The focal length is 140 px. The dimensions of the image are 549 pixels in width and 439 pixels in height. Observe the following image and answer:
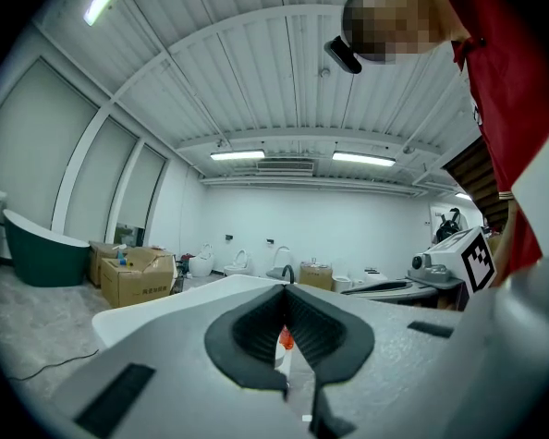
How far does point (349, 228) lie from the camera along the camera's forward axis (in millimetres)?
3210

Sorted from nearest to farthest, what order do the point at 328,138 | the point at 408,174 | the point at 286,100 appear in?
the point at 286,100, the point at 328,138, the point at 408,174

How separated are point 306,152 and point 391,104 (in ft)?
5.872

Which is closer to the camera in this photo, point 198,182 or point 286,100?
point 286,100

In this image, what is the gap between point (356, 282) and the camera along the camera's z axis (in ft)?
7.647

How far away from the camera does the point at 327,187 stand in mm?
3437

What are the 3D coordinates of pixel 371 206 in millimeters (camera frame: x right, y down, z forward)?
(2534, -335, 3211)

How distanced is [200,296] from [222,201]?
11.010 ft

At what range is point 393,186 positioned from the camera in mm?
2769

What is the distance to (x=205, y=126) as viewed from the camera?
222.7 cm

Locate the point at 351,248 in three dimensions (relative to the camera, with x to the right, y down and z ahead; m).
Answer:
(1.876, 0.709, 3.106)

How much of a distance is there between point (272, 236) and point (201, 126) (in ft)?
9.479

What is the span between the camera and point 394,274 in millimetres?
2742

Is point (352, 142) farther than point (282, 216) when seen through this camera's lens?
No

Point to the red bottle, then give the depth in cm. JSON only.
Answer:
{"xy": [283, 335], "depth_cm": 48.0}

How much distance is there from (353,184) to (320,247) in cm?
172.3

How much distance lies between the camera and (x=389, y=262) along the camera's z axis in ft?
9.306

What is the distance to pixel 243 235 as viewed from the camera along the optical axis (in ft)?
11.904
